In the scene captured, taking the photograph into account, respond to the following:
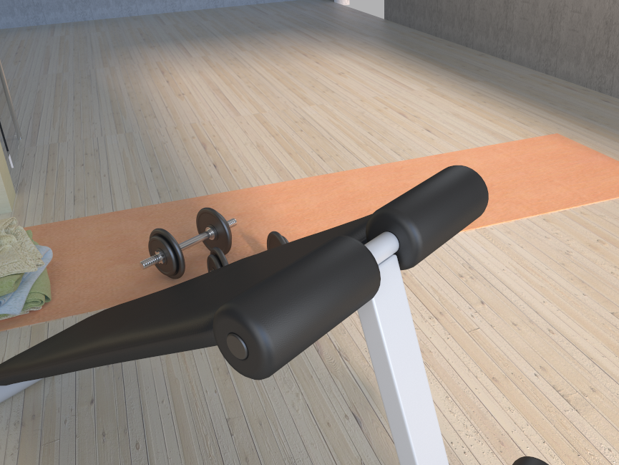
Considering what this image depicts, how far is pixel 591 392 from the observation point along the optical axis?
151 centimetres

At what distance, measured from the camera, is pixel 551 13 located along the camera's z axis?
13.1 ft

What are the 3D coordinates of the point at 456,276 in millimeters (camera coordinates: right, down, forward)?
(466, 141, 2008)

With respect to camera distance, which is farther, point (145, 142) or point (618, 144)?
point (145, 142)

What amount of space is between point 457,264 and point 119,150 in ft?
6.37

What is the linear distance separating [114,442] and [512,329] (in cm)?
107

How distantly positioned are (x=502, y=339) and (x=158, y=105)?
9.44 feet

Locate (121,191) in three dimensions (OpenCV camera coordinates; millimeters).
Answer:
(-817, -177, 2770)

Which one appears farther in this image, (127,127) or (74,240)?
(127,127)

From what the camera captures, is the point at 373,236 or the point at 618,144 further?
the point at 618,144

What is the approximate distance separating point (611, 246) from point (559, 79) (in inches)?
87.5

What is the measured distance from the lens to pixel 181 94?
4.16 m

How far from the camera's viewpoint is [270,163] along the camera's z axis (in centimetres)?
297

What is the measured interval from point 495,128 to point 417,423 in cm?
270

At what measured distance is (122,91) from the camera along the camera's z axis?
14.1 feet

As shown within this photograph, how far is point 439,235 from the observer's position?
77 cm

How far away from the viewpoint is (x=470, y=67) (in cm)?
439

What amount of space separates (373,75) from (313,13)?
2.87 meters

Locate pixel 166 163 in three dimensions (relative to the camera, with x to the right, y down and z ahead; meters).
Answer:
(-0.68, -0.33, 3.04)

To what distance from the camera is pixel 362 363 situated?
166cm

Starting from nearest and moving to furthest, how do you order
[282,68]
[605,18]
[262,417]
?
[262,417] < [605,18] < [282,68]

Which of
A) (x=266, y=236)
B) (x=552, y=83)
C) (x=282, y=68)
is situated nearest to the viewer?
(x=266, y=236)

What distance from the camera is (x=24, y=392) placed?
1631 mm
